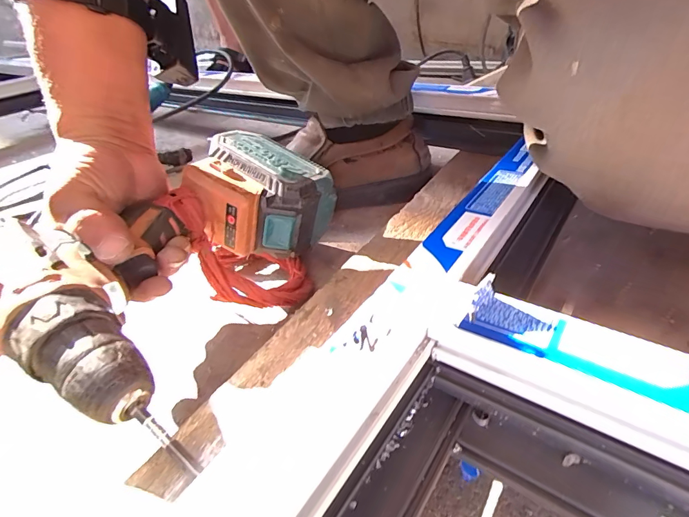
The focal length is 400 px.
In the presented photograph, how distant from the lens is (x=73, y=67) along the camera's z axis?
0.869 ft

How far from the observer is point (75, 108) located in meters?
0.275

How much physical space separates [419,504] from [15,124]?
35.66 inches

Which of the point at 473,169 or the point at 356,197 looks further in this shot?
the point at 356,197

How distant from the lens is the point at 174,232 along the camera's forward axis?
0.293 m

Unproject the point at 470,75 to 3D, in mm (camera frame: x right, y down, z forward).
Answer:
(226, -325, 699)

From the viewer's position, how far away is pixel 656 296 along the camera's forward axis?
30.0cm

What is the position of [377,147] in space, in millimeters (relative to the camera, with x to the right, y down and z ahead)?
(36, -119, 422)

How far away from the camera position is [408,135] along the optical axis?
42.9 cm

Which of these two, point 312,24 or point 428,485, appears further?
point 312,24

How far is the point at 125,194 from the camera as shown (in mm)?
274

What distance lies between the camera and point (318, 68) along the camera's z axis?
14.58 inches

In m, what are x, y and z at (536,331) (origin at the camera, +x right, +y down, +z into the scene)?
(0.074, 0.028, 0.150)

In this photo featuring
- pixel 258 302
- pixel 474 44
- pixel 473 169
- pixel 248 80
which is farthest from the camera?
pixel 474 44

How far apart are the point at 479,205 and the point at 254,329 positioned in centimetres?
19.5

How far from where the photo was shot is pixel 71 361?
0.188m

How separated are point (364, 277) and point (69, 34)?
0.824 ft

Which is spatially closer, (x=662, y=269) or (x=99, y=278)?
(x=99, y=278)

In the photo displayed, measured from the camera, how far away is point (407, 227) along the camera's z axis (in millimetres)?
328

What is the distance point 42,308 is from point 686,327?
1.306ft

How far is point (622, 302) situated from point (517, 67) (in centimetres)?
20.5

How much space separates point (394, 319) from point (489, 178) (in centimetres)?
14.9

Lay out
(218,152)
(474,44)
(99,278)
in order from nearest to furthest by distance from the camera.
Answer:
(99,278) → (218,152) → (474,44)
